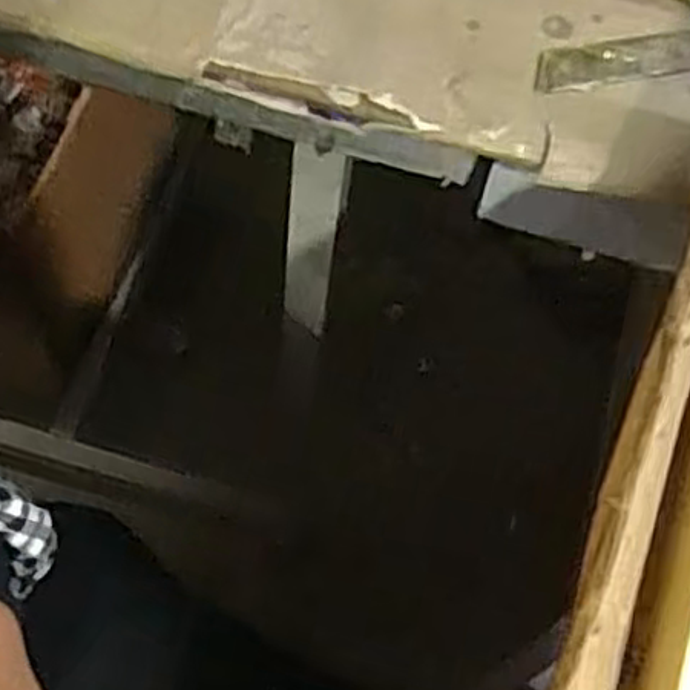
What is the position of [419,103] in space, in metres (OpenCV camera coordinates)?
(0.025, -0.079, 0.327)

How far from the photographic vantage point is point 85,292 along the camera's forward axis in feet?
3.72

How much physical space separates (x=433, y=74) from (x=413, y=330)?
864mm

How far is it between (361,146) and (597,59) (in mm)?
87

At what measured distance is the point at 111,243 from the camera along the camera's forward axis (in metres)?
1.10

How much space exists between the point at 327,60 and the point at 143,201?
0.77 metres

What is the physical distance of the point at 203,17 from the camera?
33.9cm

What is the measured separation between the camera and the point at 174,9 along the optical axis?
1.112 ft

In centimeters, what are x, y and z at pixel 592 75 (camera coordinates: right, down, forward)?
(8.5, -9.1, 34.1)

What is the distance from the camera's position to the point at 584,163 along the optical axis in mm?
317

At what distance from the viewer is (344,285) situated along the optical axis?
118.9cm

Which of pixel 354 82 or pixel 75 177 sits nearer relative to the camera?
pixel 354 82

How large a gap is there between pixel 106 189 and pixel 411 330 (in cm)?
39.4

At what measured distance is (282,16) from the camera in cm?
34.6

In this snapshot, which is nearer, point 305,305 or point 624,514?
point 624,514

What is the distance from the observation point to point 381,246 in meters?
1.18

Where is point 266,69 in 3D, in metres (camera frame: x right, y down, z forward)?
(-0.026, -0.091, 0.332)

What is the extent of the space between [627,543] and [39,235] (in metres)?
0.98

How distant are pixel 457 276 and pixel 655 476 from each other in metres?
0.93

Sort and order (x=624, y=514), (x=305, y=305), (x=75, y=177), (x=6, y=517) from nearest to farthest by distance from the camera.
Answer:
(x=624, y=514) < (x=6, y=517) < (x=305, y=305) < (x=75, y=177)

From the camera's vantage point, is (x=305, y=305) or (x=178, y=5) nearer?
(x=178, y=5)

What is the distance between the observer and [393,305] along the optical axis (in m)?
1.19

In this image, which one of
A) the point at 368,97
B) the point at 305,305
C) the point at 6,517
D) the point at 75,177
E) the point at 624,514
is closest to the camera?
the point at 624,514
